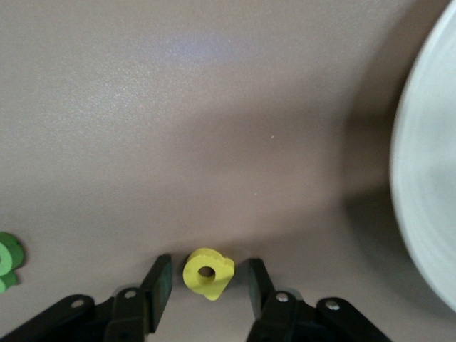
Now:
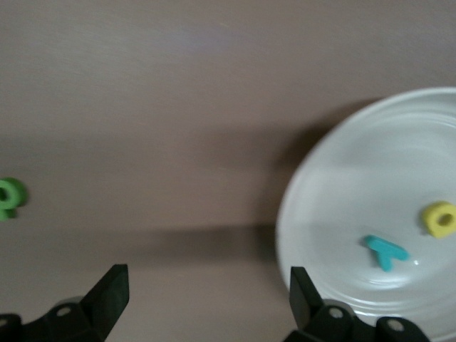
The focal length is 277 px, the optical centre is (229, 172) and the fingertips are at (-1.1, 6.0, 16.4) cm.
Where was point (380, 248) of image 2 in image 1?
out of view
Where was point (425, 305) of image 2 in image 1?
out of view
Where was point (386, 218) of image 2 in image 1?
out of view
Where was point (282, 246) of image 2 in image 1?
[403, 212]
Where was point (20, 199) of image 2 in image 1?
[16, 258]
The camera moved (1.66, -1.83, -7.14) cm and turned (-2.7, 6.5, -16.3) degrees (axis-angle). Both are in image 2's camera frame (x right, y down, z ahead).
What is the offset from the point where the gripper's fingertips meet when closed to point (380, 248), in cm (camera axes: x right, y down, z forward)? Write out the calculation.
In image 1: out of view, so can't triangulate
Estimated depth ≈ 21.4 cm
Right of the camera ≈ 11.8 cm
Down from the camera ≈ 6.0 cm
Offset = (right, down, depth) − fingertips = (11.8, 6.0, 21.4) − (-1.1, 6.0, 16.4) = (12.9, 0.0, 5.0) cm
Between the fingers? no
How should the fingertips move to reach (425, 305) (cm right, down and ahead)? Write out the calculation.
In image 1: out of view, so can't triangulate
Estimated depth ≈ 22.8 cm
Right of the camera ≈ 16.3 cm
Down from the camera ≈ 11.1 cm
Offset = (right, down, depth) − fingertips = (16.3, 11.1, 22.8) − (-1.1, 6.0, 16.4) = (17.4, 5.1, 6.4) cm
Between the fingers? no
